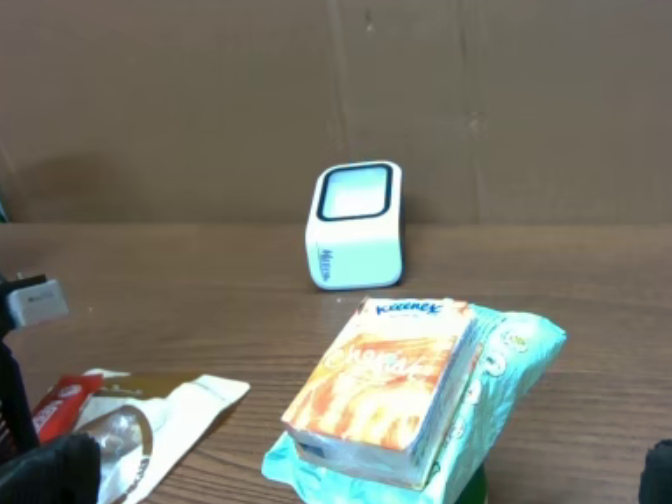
- What is the depth value of the surface at 258,348, in m?
- Roughly 0.484 metres.
- Let me know the depth of the surface at 21,417. (in m)
- Roughly 0.331 metres.
- Under 0.2 metres from the camera, the surface at 595,355?
- No.
- Find the distance between the surface at 13,383 and the surface at 299,223. (in m)
- Roughly 0.449 metres.
- how far the surface at 595,355 from the surface at 576,255
(in m)
- Roughly 0.161 metres.
- Check whether the distance from the camera to the surface at 299,223 is below 1.1 metres.
- Yes.
- The surface at 488,192 vs the surface at 13,383, which is nearer the lens?
- The surface at 13,383.
- Give the 3D distance separating the surface at 488,192 and the surface at 21,417. (in m)
- Roughly 0.480 metres.
